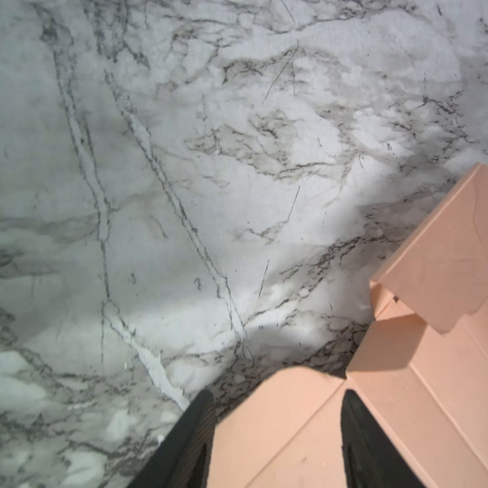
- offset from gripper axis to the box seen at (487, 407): 15.0 centimeters to the right and 9.0 centimeters down
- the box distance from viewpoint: 19.0 centimeters
